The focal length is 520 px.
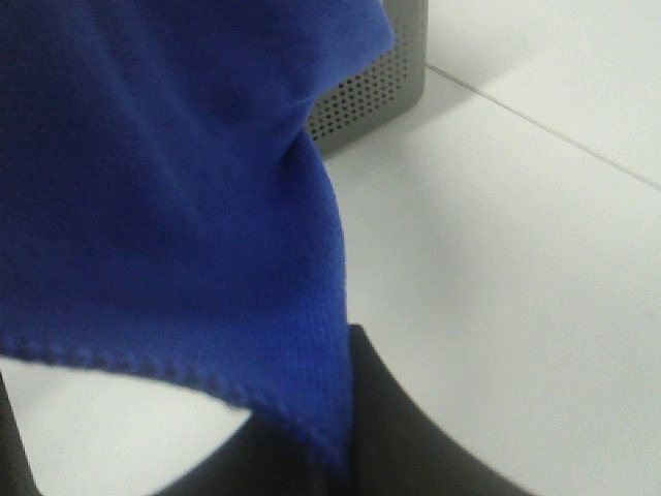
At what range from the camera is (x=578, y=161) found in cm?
50.6

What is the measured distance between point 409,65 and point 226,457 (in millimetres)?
540

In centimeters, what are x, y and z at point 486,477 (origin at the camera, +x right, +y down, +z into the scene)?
(1.9, 3.0, 6.4)

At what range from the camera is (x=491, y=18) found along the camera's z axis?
672mm

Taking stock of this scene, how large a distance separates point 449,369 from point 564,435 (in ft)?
0.292

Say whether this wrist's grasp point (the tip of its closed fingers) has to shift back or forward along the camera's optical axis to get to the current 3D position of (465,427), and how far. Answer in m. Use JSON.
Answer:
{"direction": "forward", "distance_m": 0.262}

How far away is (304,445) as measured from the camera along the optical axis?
7.2 cm

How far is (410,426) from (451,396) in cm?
34.4

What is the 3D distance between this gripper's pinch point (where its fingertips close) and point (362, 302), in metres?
0.342

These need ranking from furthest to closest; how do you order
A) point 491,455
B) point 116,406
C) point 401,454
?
point 116,406 → point 491,455 → point 401,454

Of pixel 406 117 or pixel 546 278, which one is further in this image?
pixel 406 117

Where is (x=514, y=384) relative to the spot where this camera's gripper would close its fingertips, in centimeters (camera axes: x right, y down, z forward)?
(13.9, 8.6, 27.2)

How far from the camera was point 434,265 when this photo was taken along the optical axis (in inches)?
18.44

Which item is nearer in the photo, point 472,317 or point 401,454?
point 401,454

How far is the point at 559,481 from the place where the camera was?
1.150 ft

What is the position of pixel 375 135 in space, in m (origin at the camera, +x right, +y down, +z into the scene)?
(0.051, -0.106, 0.583)

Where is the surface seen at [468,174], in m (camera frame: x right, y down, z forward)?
(0.139, -0.057, 0.524)

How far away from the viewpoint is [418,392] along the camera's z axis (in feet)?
1.324

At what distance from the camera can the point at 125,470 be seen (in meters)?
0.415

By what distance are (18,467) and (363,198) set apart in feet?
1.270

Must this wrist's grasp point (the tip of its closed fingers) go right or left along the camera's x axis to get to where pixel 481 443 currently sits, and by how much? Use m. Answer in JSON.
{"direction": "right", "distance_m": 0.108}

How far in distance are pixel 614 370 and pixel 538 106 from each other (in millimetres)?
295

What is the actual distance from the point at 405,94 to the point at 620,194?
0.797ft

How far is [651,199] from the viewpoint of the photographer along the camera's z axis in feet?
1.522

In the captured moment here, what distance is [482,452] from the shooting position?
0.370 meters

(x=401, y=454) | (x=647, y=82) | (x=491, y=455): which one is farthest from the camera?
(x=647, y=82)
